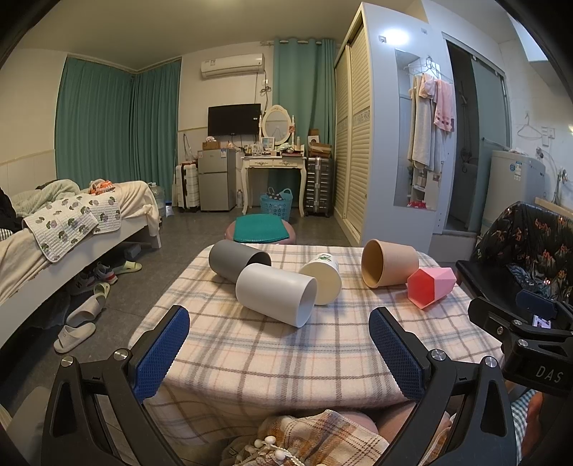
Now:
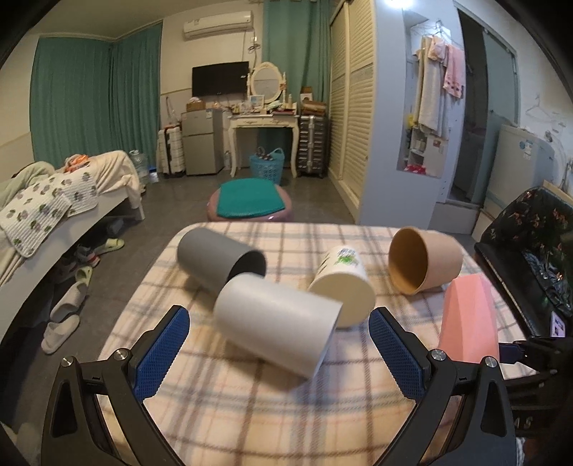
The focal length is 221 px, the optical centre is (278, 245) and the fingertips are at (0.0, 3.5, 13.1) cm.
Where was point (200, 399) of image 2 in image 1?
[220, 341]
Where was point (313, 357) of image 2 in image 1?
[295, 307]
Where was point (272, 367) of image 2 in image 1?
[271, 323]
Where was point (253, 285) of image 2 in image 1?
[261, 267]
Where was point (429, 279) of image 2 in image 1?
[387, 273]
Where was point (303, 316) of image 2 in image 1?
[290, 283]
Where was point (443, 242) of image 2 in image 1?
[402, 248]
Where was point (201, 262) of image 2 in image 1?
[226, 260]
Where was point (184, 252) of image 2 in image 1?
[214, 255]
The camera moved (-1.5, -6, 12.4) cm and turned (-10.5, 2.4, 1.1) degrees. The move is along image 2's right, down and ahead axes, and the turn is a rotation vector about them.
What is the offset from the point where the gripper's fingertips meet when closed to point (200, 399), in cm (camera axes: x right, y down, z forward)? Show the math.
Match in image 1: (220, 341)
Lens distortion: too large to triangulate
Depth by eye ≈ 15.1 cm
Right of the camera ≈ -6.9 cm
Down from the camera ≈ 13.6 cm
Offset = (right, down, depth) − fingertips = (-6.9, 13.6, 15.1) − (0.0, 3.5, 13.1) = (-6.9, 10.1, 2.0) cm
Between the fingers? no
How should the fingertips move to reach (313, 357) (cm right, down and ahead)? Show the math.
Match in image 1: (295, 307)
Lens distortion: too large to triangulate
Depth by eye ≈ 14.2 cm
Right of the camera ≈ 2.5 cm
Down from the camera ≈ 8.0 cm
Offset = (right, down, depth) − fingertips = (2.5, 8.0, 14.2) − (0.0, 3.5, 13.1) = (2.5, 4.5, 1.1) cm
Between the fingers? no
